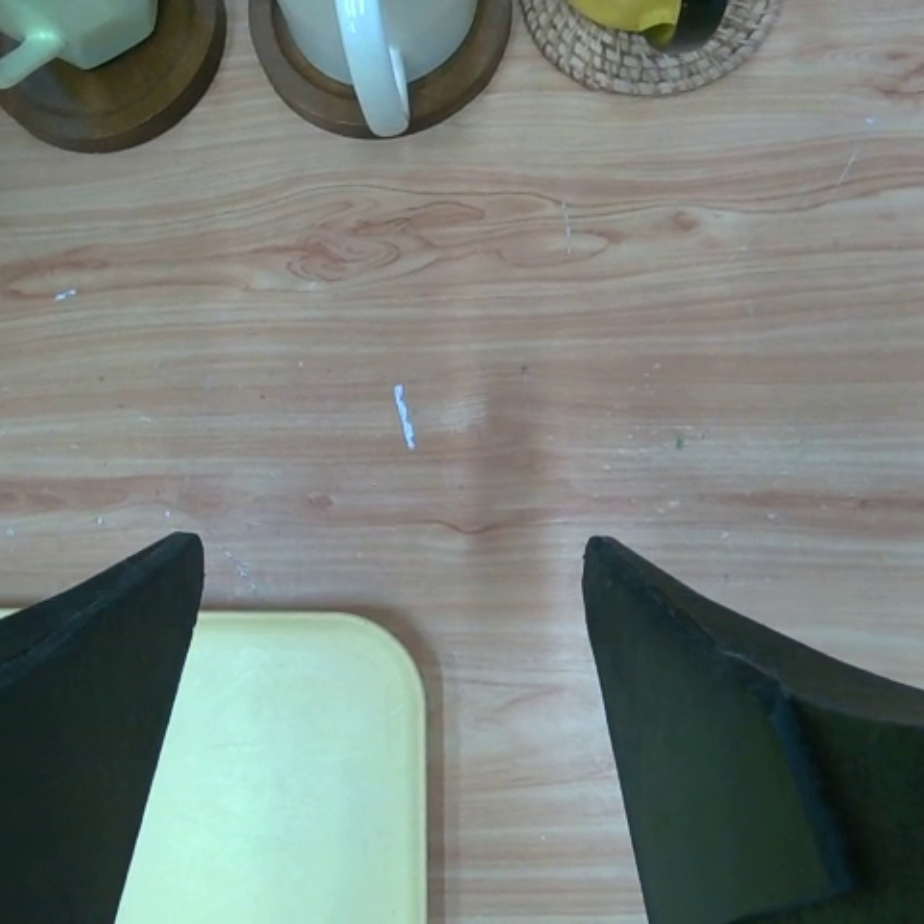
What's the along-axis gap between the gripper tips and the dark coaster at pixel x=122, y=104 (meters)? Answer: 0.234 meters
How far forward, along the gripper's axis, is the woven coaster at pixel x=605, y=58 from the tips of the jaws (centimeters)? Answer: 23.7 centimeters
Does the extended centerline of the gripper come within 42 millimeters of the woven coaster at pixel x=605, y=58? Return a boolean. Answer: false
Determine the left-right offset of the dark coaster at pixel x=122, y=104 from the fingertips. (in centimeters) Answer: left: 12.0 centimeters
